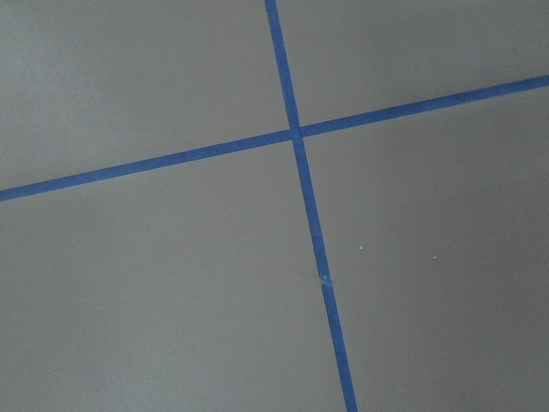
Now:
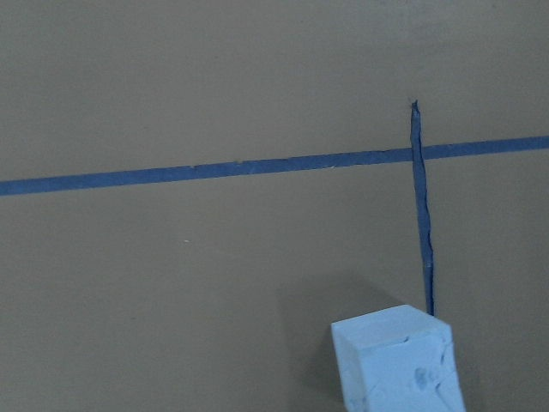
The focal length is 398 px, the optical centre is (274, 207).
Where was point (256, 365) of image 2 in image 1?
out of view
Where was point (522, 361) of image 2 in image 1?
out of view
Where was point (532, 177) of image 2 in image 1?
out of view
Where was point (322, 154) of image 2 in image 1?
out of view
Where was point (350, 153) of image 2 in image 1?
out of view
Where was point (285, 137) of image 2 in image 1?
out of view
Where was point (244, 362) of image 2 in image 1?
out of view
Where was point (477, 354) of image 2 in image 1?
out of view
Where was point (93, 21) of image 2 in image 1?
out of view
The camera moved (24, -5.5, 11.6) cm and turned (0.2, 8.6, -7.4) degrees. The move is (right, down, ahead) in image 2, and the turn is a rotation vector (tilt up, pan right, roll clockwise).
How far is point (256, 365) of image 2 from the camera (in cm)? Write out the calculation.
Same point in image 1: out of view, so can't triangulate
Depth ~ 29.1 cm
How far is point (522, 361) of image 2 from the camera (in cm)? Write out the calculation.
Same point in image 1: out of view, so can't triangulate
Depth ~ 30.9 cm
